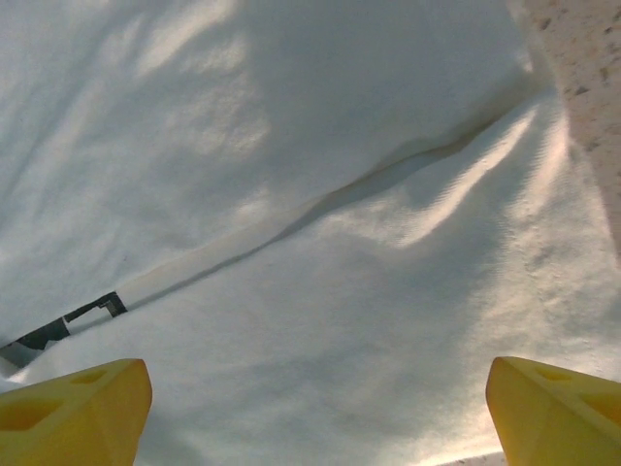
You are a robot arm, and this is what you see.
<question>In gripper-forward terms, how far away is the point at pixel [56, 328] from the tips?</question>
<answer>3.8 inches</answer>
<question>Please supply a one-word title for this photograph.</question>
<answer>Fabric</answer>
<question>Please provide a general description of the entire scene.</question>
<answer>A pale, creased cloth covers most of the view, with a long fold running diagonally across it and a black-and-white patterned strip visible at the left. Two yellow gripper fingers appear in the lower corners. A speckled surface can be seen beyond the cloth at the right, and soft light falls across the fabric.</answer>
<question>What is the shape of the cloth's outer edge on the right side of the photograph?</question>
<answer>Gently curved</answer>
